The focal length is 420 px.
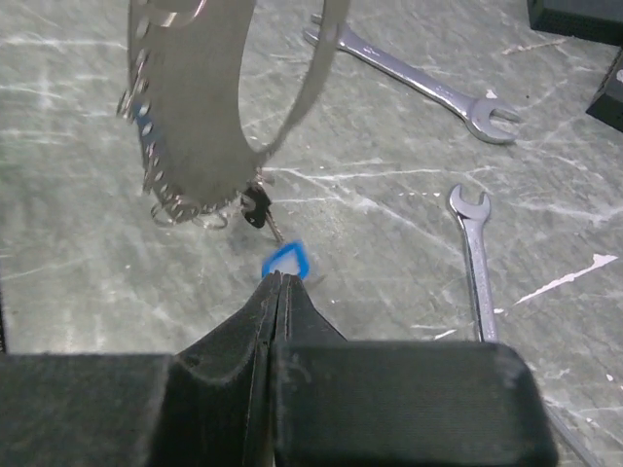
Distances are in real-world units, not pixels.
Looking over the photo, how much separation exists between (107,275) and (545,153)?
37.4cm

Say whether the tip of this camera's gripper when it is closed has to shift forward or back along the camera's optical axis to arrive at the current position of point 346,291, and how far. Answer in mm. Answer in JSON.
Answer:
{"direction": "forward", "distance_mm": 150}

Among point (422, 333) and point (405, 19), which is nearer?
point (422, 333)

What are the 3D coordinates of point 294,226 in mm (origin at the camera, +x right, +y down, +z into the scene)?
(-13, -6, 318)

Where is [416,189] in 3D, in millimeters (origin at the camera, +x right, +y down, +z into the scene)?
(85, -36, 345)

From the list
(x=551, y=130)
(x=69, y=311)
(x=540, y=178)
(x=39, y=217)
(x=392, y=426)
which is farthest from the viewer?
(x=551, y=130)

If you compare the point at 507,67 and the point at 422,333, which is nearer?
the point at 422,333

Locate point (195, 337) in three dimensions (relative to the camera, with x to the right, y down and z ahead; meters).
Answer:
(-0.076, 0.068, 0.273)

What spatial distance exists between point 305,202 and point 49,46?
0.281m

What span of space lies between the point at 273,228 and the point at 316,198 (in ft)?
0.144

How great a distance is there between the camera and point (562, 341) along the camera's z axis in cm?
30.0

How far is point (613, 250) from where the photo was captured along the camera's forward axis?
339 mm

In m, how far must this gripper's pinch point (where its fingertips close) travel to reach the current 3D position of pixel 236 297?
0.147

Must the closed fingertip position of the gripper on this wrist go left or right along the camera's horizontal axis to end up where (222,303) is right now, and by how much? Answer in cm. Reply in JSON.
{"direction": "left", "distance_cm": 5.1}

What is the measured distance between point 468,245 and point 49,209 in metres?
0.312

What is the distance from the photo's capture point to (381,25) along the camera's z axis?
0.434m

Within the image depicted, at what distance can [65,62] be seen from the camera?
368mm

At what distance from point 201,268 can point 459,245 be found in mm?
193

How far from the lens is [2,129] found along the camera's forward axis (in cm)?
32.9

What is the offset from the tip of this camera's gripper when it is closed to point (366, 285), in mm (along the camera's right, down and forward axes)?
(49, 19, 153)

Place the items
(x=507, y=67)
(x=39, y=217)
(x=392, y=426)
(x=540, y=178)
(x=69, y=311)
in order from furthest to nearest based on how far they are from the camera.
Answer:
(x=507, y=67), (x=540, y=178), (x=39, y=217), (x=69, y=311), (x=392, y=426)

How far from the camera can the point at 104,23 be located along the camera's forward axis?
395 mm

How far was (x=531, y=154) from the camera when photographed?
376 mm

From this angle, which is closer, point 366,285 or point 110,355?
point 110,355

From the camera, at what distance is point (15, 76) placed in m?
0.355

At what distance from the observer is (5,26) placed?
0.380m

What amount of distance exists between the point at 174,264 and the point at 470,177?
247 mm
